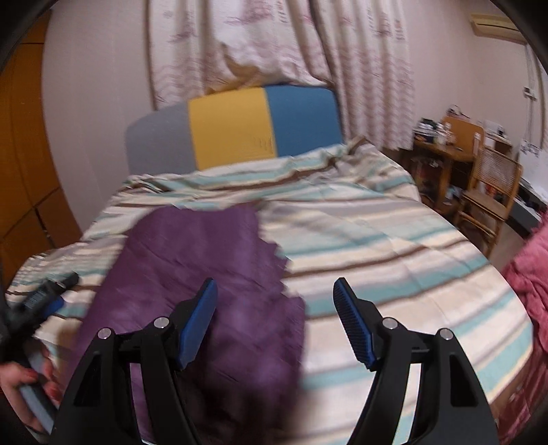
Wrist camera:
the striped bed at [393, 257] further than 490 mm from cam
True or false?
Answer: false
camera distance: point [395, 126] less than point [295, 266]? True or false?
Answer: false
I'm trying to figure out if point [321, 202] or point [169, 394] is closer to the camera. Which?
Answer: point [169, 394]
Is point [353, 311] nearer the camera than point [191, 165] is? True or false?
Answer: true
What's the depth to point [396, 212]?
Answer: 442 mm
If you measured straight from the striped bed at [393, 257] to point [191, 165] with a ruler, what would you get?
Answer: 925 mm
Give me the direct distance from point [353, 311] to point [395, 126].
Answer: 1496 mm
